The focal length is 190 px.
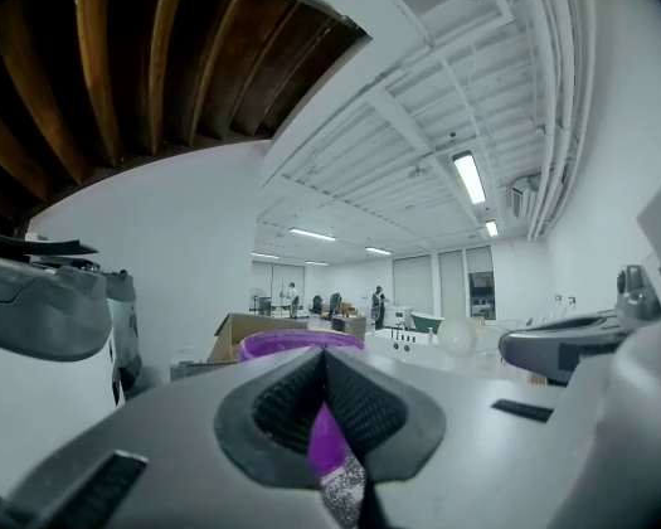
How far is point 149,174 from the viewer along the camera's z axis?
91.0 centimetres

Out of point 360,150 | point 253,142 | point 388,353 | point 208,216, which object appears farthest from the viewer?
point 388,353

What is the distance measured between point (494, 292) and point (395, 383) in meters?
6.18

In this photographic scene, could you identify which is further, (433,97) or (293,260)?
(293,260)

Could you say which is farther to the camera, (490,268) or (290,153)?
(490,268)

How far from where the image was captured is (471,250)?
477.6 cm

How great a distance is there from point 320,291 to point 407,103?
193.09 inches

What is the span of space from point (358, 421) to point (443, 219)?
438.9 cm

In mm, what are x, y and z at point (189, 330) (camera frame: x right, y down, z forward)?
(-1030, 502, 1163)

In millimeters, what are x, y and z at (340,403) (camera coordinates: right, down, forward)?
(6, 74, 89)

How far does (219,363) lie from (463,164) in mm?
2289

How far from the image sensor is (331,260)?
5292 millimetres

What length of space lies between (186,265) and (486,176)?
3.55 m

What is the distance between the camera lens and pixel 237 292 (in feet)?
4.84

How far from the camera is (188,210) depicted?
1152 mm

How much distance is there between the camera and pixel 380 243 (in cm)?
505.0

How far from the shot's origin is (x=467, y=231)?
406.9 cm

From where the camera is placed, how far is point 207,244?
4.187 ft

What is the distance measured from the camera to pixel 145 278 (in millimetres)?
944

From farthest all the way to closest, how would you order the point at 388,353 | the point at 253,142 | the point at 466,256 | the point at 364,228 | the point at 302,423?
the point at 466,256
the point at 364,228
the point at 388,353
the point at 253,142
the point at 302,423

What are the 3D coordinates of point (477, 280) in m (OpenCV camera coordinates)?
(4.114, 0.473, 4.634)

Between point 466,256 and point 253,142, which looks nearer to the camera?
point 253,142

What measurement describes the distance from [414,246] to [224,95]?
17.553ft
